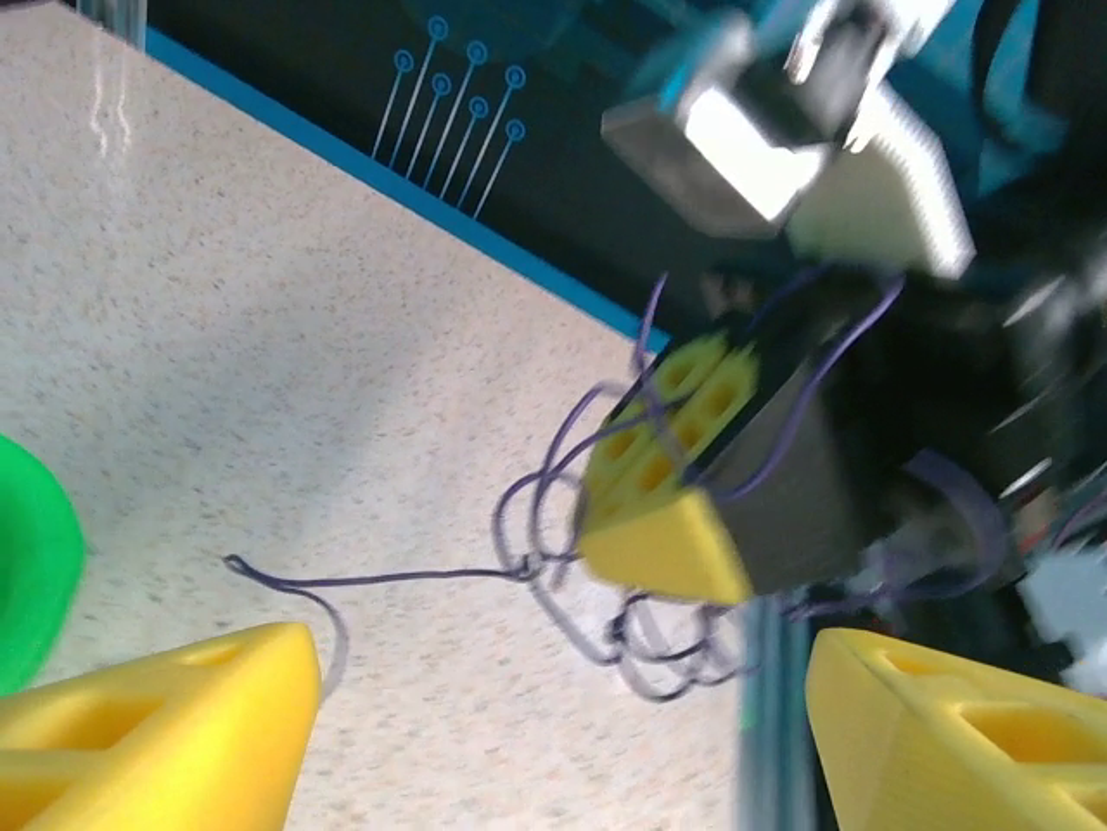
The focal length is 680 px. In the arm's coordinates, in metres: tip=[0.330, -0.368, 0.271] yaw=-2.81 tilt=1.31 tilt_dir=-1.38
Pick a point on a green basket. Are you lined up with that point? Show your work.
Green basket: pixel (40, 528)
Where the gripper would land, going straight down: below the picture
Error right in the picture ≈ -0.115 m
Error up in the picture ≈ 0.085 m
Picture right, in the arm's axes = (cos(yaw), sin(yaw)) = (cos(-2.81), sin(-2.81)) = (-0.946, -0.326)
Picture up, in the arm's axes = (-sin(yaw), cos(yaw)) = (0.326, -0.946)
Move = error right × picture right + error up × picture up = -0.115 × (-0.946, -0.326) + 0.085 × (0.326, -0.946) = (0.137, -0.043) m
Target = tip + move = (0.330, -0.368) + (0.137, -0.043) = (0.467, -0.411) m
Distance to move = √(0.137² + (-0.043)²) = 0.144 m
Lined up (within 0.02 m)? 0.144 ≥ 0.02, so no
